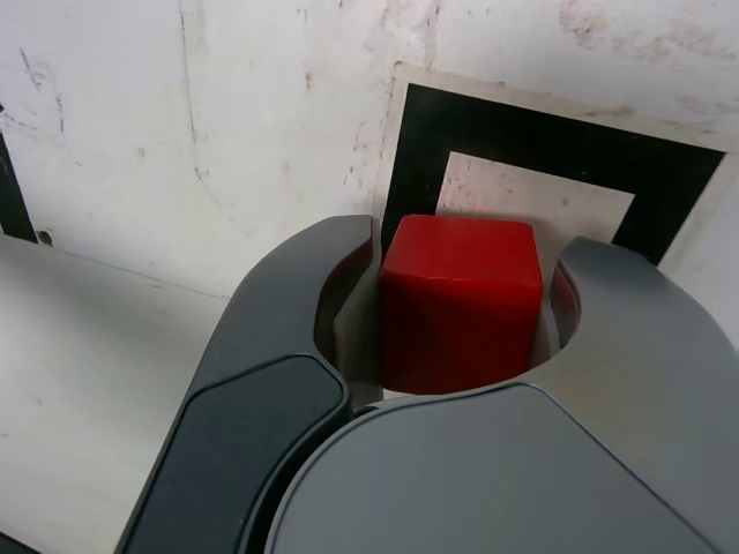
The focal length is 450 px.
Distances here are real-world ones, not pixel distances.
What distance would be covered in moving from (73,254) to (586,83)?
0.229 metres

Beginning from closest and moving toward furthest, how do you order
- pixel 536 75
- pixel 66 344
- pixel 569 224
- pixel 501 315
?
pixel 501 315 → pixel 536 75 → pixel 569 224 → pixel 66 344

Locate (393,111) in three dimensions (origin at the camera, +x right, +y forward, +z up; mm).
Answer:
(9, 146, 54)

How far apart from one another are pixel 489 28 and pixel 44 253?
0.739 feet

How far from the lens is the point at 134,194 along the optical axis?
0.190m

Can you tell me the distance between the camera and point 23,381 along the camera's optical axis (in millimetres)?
292

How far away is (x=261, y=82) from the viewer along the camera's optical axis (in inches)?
5.96

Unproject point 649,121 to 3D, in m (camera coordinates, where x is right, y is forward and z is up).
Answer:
(0.082, 0.130, 0.045)

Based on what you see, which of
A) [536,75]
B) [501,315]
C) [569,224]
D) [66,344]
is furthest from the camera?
[66,344]

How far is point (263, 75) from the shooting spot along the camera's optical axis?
0.492 feet

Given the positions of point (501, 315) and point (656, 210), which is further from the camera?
point (656, 210)

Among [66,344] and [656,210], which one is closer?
[656,210]

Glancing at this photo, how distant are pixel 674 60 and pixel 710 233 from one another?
56 mm

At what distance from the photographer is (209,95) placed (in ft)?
0.520

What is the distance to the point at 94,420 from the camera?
298mm

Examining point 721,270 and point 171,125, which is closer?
point 721,270

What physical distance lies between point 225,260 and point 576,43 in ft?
0.498

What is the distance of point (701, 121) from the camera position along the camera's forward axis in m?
0.127

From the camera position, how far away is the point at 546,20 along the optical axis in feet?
0.403

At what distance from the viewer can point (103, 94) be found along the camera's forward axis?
0.168m

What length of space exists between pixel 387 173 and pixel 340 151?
0.018m

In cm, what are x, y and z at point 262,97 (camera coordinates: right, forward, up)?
(-3.6, 15.4, 6.2)

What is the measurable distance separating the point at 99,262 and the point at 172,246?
4.6 centimetres
